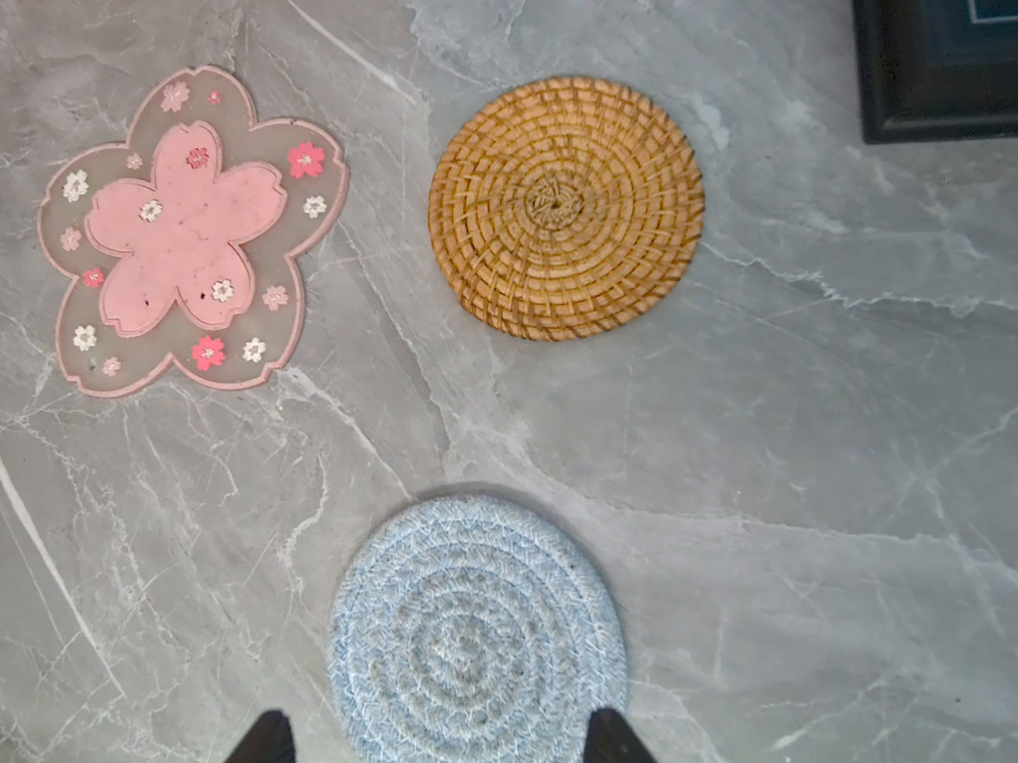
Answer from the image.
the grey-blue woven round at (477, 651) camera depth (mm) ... 208
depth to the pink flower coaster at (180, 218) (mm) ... 271
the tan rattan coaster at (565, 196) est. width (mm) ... 105
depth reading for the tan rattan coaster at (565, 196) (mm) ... 234
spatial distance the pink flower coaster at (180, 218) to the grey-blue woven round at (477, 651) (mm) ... 218
